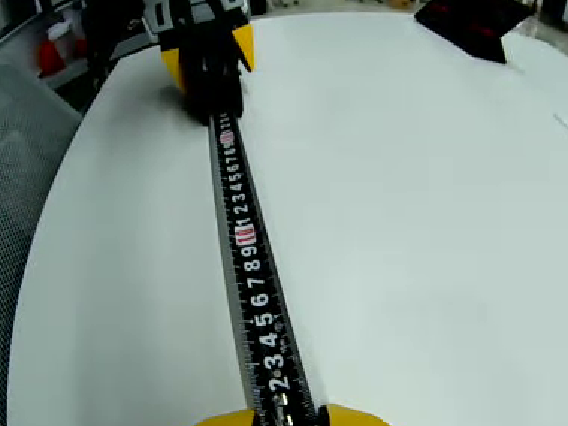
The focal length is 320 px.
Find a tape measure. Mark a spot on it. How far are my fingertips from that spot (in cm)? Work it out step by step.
Where the fingertips would meet: pixel (298, 395), depth ~ 12.5 cm
Tape measure: pixel (272, 368), depth ~ 12.7 cm
Ahead = object depth - fingertip depth = 12.7 - 12.5 = 0.2 cm
Right of the fingertips ~ -1.1 cm
Down from the fingertips ~ -1.2 cm
Total distance = sqrt(ahead**2 + right**2 + down**2) = sqrt(0.2**2 + (-1.1)**2 + (-1.2)**2) = 1.6 cm
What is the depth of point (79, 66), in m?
0.87
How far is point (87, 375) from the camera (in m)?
0.13
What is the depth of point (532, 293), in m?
0.15
